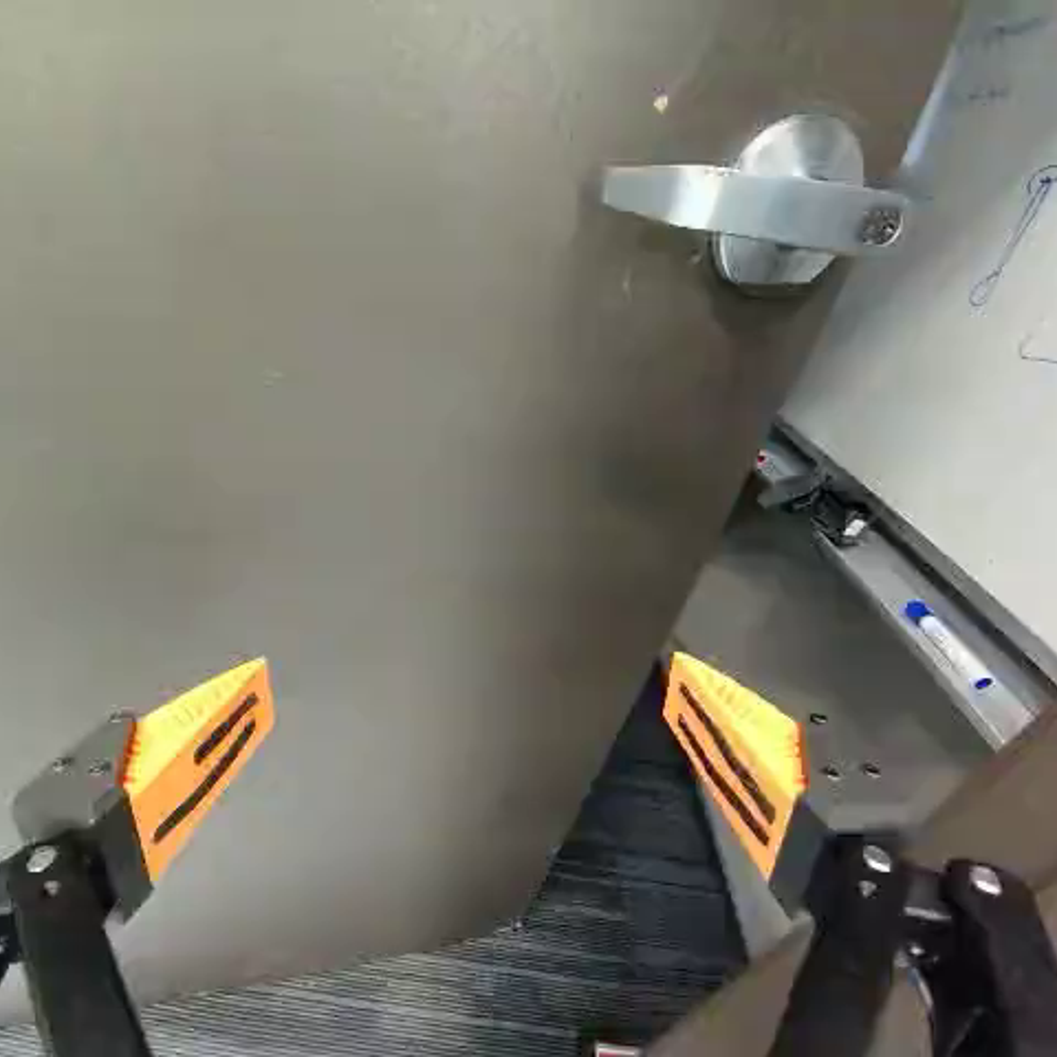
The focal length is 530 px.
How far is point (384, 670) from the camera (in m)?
0.435
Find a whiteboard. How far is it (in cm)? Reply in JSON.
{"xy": [972, 386], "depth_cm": 59.3}
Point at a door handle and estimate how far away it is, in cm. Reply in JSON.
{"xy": [785, 210], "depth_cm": 22.7}
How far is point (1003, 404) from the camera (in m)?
0.552
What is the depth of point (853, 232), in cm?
23.4
